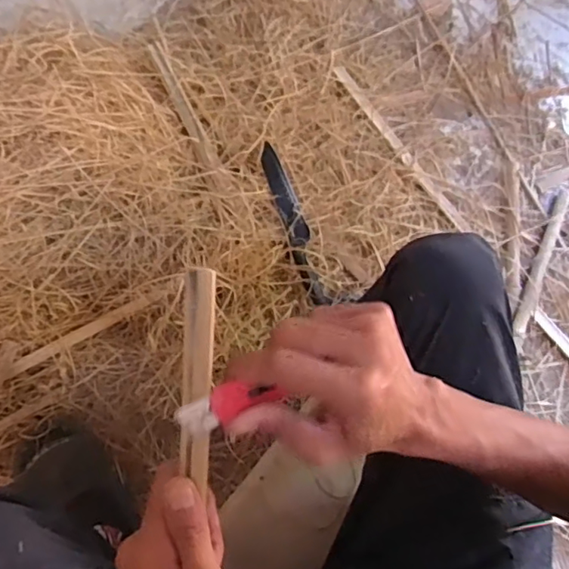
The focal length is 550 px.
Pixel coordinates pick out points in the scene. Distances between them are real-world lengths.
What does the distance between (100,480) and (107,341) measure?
214 mm

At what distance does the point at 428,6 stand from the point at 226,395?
124.0 centimetres

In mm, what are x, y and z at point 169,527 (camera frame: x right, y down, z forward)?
(-65, 135, 306)

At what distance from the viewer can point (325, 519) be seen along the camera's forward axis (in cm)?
67.3

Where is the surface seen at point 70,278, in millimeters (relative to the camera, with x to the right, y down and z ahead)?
(-344, -10, 873)

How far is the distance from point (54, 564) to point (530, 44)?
1.326 metres

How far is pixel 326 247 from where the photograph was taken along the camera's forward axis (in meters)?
0.985

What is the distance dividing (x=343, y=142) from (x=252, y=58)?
0.272 m

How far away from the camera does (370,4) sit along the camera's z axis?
1.250m

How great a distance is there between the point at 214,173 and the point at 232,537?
591 millimetres

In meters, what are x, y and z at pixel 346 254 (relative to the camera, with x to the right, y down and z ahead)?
(0.111, -0.055, 1.006)

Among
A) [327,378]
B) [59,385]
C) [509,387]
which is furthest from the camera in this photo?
[59,385]

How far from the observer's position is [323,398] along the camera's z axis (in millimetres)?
305

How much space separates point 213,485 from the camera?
0.892 metres

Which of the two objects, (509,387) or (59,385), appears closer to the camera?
(509,387)

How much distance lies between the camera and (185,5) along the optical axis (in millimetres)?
1210

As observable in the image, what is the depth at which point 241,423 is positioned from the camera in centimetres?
31.0

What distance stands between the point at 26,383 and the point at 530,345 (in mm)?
862

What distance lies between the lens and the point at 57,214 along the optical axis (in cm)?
87.7

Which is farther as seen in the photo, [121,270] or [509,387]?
[121,270]

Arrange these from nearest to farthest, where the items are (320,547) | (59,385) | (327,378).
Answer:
(327,378), (320,547), (59,385)

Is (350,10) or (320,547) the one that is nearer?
(320,547)

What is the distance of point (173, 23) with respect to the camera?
1154mm
